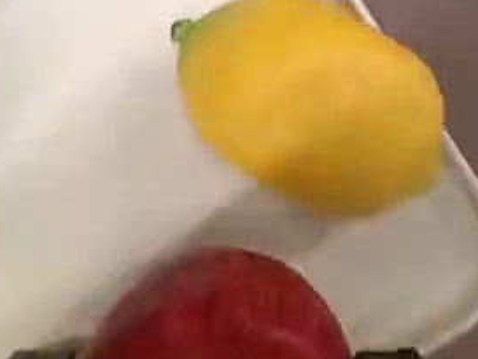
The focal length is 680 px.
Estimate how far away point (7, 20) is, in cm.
24.1
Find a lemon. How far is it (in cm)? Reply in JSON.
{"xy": [302, 93], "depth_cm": 18.4}
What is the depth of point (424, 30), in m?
0.242
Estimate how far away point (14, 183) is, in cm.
25.0
